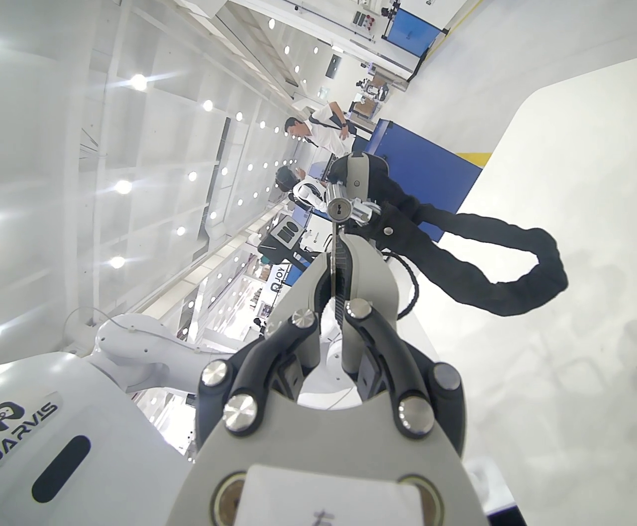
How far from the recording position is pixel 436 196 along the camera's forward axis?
3.618 ft

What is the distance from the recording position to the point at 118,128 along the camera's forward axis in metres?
2.92

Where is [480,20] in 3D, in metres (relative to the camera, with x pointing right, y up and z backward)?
(1.968, 2.765, -2.581)

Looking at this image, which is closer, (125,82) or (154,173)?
(125,82)

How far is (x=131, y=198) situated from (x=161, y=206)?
0.60 metres

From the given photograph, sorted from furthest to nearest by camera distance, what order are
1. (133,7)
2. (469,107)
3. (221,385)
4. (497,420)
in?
(133,7), (469,107), (497,420), (221,385)

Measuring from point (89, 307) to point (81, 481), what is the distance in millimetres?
4558

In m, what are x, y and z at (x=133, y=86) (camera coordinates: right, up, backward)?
(-2.323, 2.119, -2.861)

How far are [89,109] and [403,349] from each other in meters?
3.95

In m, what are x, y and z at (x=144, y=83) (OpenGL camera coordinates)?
(-2.247, 2.225, -2.967)

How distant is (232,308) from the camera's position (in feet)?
18.17

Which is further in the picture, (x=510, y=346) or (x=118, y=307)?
(x=118, y=307)

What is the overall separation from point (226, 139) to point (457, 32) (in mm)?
4399

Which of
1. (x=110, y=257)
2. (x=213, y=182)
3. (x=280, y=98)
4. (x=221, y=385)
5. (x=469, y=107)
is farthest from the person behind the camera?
(x=280, y=98)

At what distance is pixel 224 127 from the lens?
4798 millimetres

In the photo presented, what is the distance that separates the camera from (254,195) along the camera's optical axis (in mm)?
6112

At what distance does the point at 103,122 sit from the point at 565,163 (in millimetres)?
4055

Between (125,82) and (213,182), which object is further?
(213,182)

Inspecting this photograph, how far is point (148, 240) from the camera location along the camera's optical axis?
4105mm

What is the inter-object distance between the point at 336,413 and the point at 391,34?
19.553ft

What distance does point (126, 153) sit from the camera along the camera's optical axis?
123.97 inches

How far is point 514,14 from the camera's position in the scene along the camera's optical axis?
1860 millimetres

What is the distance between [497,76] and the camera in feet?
5.86
